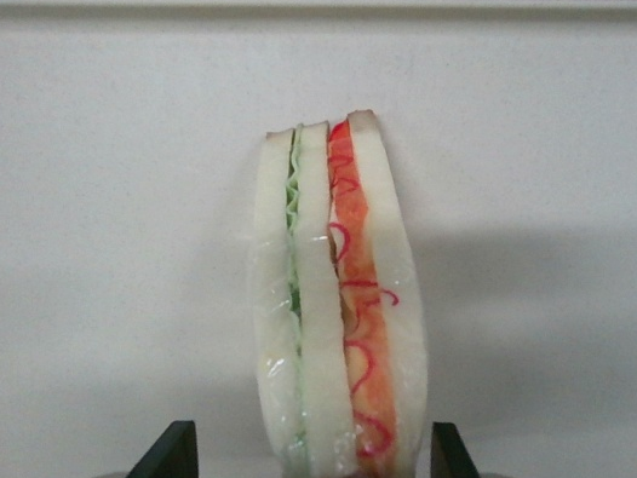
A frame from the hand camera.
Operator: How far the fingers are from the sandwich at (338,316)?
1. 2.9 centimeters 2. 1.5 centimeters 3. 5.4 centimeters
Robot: 3
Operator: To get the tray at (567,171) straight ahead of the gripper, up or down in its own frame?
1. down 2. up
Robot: 2
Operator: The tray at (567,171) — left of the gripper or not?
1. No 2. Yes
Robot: 1
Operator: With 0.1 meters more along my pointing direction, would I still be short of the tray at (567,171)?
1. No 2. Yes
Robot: 1
